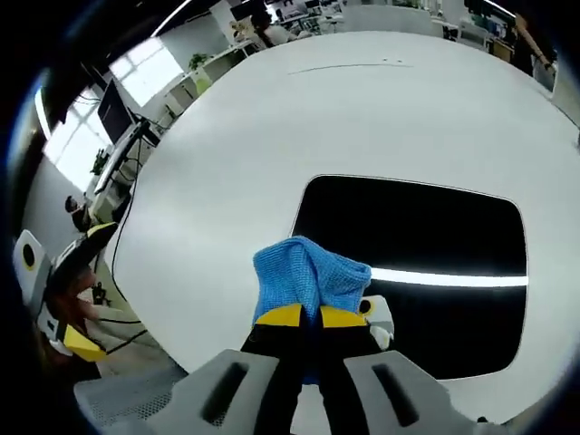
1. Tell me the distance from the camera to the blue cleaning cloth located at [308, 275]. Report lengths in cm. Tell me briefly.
Estimated at 11.0 cm.
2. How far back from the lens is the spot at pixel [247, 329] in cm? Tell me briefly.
14.3 cm, roughly.
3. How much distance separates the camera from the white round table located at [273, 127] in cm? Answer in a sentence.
The depth is 25.5 cm.
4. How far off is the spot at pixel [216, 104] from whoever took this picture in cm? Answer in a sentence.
I'd say 40.2 cm.
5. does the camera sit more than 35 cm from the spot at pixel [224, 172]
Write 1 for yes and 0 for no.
0
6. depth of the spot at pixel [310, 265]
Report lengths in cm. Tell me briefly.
11.2 cm or so.
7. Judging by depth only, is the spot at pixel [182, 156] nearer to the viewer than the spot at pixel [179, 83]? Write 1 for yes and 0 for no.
1
